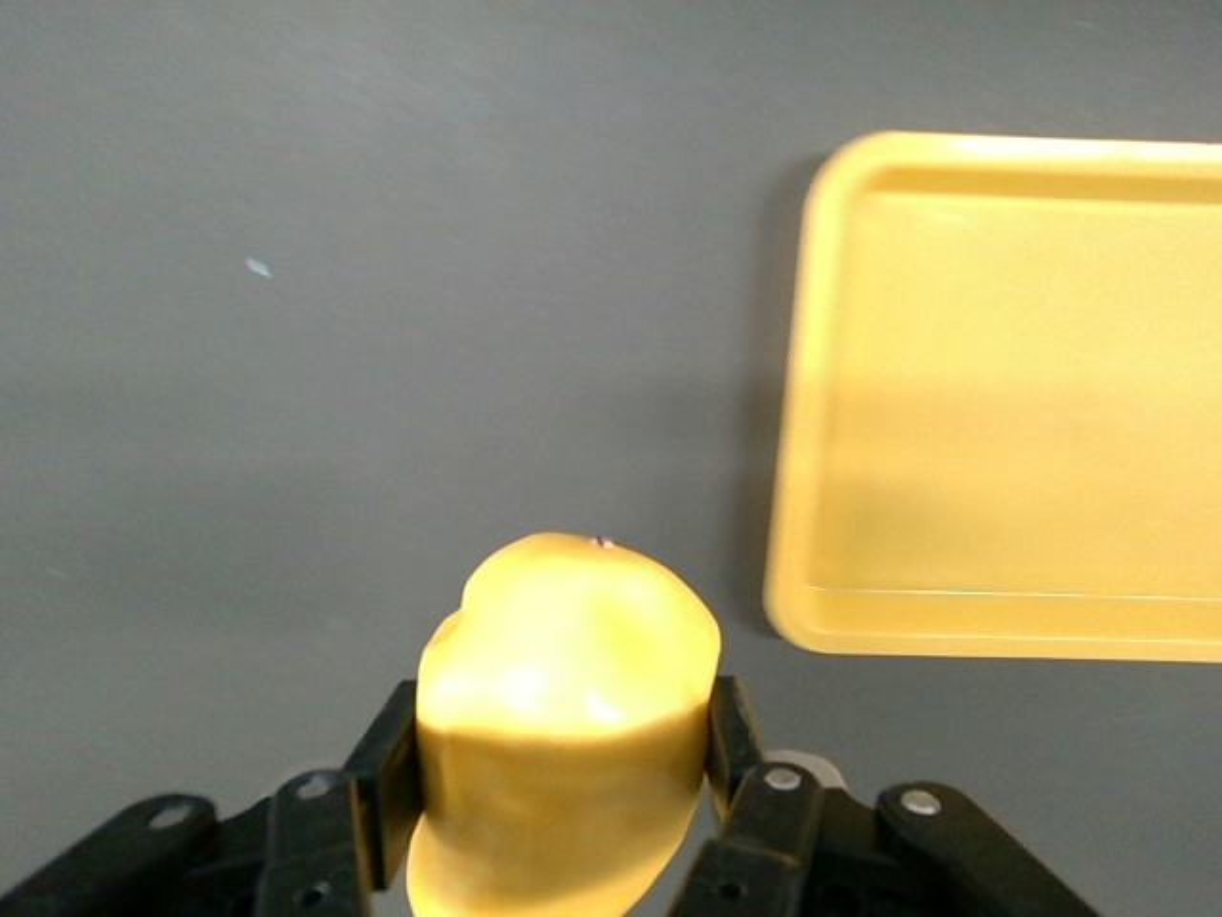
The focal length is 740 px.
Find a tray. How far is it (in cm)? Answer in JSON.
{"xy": [999, 459], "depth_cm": 39.5}
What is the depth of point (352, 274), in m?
0.366
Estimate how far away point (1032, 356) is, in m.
0.378
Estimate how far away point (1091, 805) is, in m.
0.466
